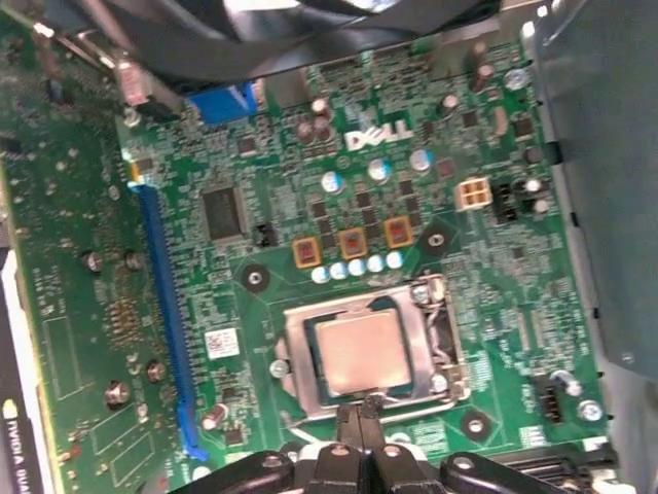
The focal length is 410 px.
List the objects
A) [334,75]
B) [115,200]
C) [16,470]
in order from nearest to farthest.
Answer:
1. [16,470]
2. [115,200]
3. [334,75]

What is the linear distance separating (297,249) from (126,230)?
0.063m

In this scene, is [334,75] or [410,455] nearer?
[410,455]

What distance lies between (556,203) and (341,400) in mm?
114

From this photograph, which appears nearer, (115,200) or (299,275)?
(115,200)

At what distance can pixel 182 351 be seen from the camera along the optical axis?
0.165 m

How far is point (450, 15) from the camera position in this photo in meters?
0.106

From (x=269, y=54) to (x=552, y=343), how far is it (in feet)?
0.478

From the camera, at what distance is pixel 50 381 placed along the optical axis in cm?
10.2

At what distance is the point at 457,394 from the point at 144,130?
16.9 cm

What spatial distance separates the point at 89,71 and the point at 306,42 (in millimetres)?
88

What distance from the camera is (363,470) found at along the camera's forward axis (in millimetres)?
106

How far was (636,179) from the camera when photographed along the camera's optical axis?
127 mm

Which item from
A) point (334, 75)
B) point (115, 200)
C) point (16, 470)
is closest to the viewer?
point (16, 470)

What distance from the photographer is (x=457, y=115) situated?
0.163 metres

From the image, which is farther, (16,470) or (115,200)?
(115,200)

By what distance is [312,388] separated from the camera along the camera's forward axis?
16.3 cm

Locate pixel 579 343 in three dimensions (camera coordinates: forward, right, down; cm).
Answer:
(15.7, 9.8, 3.5)

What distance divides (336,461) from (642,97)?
0.134 metres

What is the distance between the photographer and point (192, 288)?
0.172m

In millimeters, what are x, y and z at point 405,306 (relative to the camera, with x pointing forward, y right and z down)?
(160, 31, 21)

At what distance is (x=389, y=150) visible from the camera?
165mm

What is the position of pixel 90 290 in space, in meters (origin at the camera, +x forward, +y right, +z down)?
(0.123, -0.072, 0.012)
